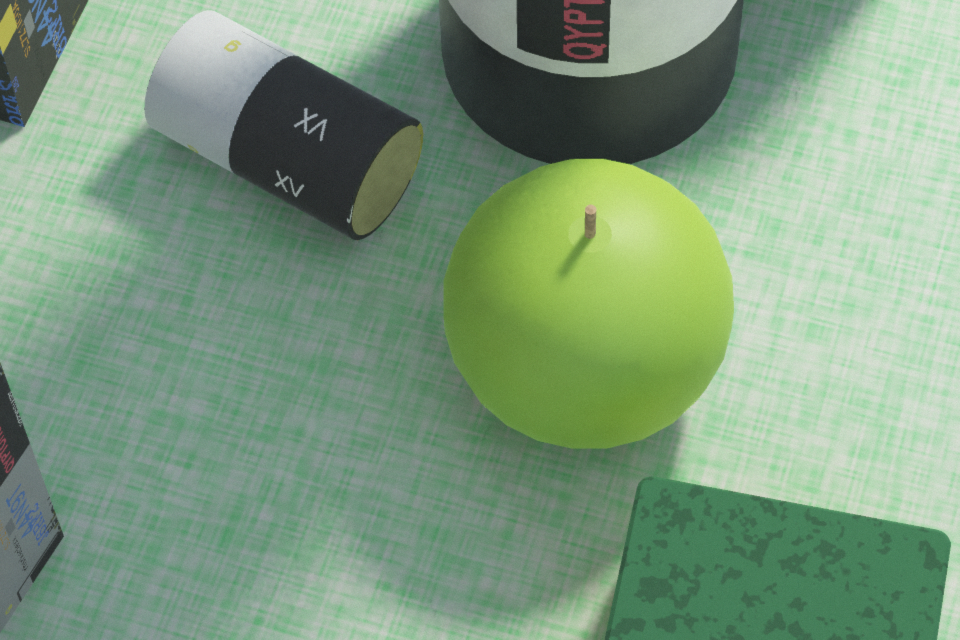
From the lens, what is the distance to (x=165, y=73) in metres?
0.650

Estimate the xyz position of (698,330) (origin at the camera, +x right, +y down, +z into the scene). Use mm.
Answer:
(48, 2, 592)

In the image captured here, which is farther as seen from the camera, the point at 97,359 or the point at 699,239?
the point at 97,359

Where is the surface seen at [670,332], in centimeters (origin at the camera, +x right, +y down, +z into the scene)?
(4.2, 0.3, 58.7)

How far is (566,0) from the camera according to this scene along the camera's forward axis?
60.9 cm

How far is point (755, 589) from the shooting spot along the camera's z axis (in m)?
0.572

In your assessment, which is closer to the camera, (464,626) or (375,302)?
(464,626)

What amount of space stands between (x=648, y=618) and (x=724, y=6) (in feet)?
0.508

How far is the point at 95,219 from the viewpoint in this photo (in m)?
0.665

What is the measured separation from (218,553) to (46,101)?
13.6 cm

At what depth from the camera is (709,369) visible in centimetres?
60.1

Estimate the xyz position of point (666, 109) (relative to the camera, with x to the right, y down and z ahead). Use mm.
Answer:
(46, -51, 655)

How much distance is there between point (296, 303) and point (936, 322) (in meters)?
0.155

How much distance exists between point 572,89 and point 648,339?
0.269ft

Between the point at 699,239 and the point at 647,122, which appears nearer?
the point at 699,239

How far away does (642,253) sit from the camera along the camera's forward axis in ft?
1.926

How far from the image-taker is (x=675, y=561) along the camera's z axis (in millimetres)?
576

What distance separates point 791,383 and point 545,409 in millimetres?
75

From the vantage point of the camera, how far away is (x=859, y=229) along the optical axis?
2.162ft

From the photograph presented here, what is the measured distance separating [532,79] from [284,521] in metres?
0.121

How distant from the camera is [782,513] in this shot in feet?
1.906
